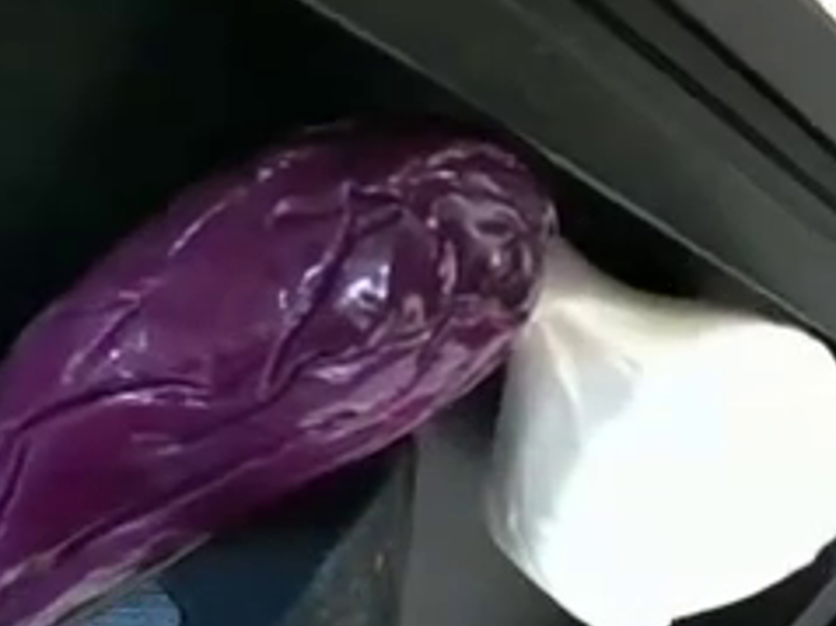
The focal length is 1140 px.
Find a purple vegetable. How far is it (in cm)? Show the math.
Pixel: (306, 306)
Opposite edges: (108, 256), (251, 516)
Apparent size = sqrt((251 - 108)^2 + (516 - 256)^2) = 297 px
Actual size: about 2.1 cm
Depth = focal length * actual size / apparent size = 1140 * 2.1 / 297 = 8.1 cm
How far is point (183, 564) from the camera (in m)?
0.078
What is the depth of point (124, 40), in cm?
8.0
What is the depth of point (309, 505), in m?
0.087
